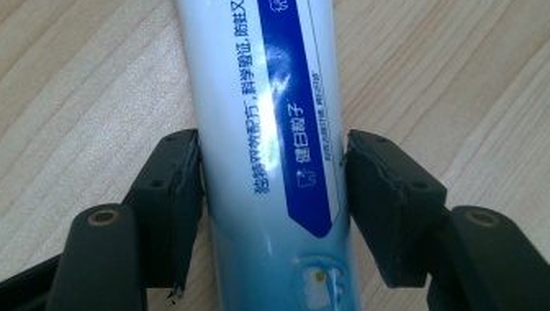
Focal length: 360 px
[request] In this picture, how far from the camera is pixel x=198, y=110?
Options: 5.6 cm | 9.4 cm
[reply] 9.4 cm
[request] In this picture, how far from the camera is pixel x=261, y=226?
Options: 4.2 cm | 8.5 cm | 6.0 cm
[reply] 8.5 cm
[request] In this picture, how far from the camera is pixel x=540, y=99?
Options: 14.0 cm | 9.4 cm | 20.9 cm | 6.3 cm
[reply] 14.0 cm
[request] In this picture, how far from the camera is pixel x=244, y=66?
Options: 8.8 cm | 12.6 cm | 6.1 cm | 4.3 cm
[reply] 8.8 cm
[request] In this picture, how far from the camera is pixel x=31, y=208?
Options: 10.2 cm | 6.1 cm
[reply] 10.2 cm
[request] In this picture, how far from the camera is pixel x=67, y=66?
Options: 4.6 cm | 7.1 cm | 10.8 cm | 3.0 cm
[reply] 10.8 cm
